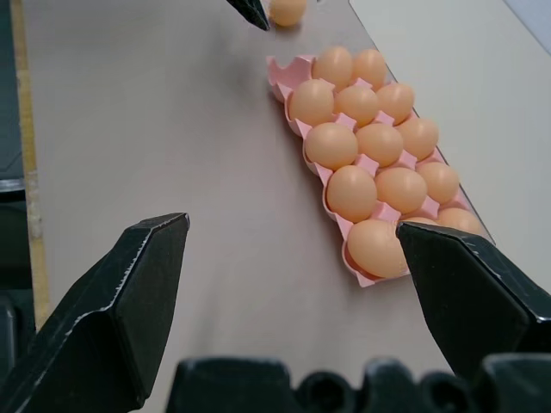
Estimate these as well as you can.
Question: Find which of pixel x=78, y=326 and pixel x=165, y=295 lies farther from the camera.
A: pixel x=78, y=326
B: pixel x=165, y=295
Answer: B

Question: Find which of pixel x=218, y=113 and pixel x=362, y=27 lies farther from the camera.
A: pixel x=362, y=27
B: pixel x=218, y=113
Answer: A

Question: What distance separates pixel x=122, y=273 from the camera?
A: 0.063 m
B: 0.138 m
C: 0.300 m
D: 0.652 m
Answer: A

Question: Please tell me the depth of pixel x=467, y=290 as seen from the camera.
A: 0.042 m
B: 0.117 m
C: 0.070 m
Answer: C

